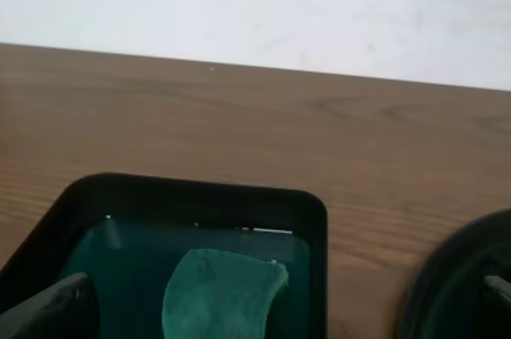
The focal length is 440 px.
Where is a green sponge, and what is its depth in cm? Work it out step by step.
Position in the image: (224, 285)
Endpoints: (162, 315), (264, 323)
Size in the image = sqrt((264 - 162)^2 + (323 - 315)^2) = 102 px
True size ≈ 5.7 cm
Depth = focal length * true size / size in the image = 440 * 5.7 / 102 = 24.6 cm
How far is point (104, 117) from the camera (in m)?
0.479
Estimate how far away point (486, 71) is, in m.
0.605
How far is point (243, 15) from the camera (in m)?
0.594
